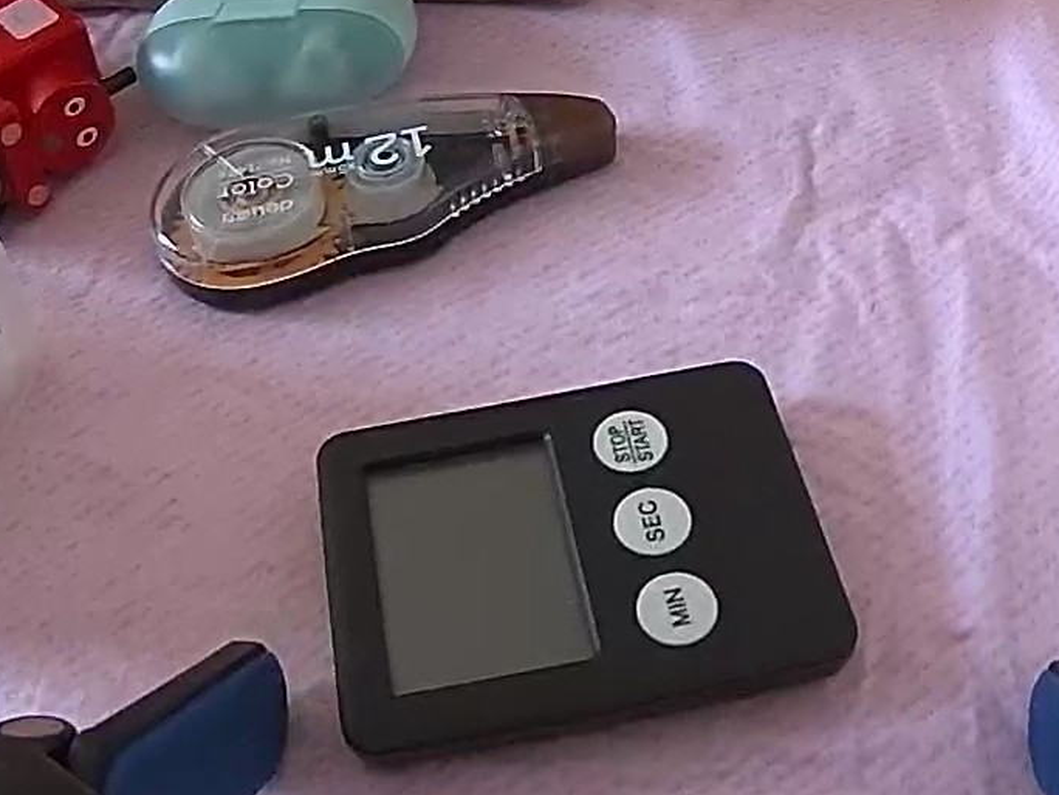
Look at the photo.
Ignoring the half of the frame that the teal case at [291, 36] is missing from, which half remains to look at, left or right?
left

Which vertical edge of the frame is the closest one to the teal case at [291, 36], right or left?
left

